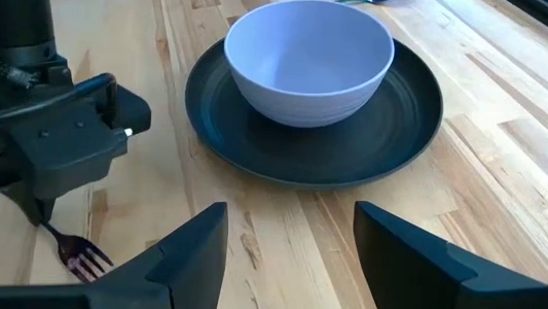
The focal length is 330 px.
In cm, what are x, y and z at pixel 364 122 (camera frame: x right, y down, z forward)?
(9.3, -3.3, 34.7)

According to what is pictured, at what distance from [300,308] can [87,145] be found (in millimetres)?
180

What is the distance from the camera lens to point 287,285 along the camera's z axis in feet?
0.82

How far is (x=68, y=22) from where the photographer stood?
496mm

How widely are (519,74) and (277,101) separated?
12.87 inches

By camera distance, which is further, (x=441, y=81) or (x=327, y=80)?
(x=441, y=81)

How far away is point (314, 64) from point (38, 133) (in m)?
0.28

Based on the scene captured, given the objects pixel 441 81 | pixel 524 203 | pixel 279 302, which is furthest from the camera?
pixel 441 81

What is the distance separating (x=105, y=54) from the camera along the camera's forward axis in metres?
0.44

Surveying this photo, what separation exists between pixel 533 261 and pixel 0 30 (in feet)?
1.28

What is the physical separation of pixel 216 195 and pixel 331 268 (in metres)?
0.12

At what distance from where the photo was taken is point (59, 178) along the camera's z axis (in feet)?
0.58

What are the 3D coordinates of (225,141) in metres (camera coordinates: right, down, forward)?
(-0.047, -0.013, 0.327)

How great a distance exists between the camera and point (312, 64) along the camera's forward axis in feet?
1.23

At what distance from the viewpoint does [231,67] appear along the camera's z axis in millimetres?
281

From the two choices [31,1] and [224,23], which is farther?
[224,23]

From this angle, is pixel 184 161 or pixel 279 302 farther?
pixel 184 161

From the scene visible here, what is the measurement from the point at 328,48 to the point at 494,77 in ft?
0.68

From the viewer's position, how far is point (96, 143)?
191mm

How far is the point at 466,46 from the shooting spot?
446 millimetres

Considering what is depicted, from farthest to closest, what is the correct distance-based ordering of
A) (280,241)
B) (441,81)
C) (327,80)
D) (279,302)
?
(441,81), (327,80), (280,241), (279,302)

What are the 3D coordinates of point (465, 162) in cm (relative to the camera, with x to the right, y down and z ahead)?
(18.3, 0.7, 32.5)

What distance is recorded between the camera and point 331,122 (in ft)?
0.98
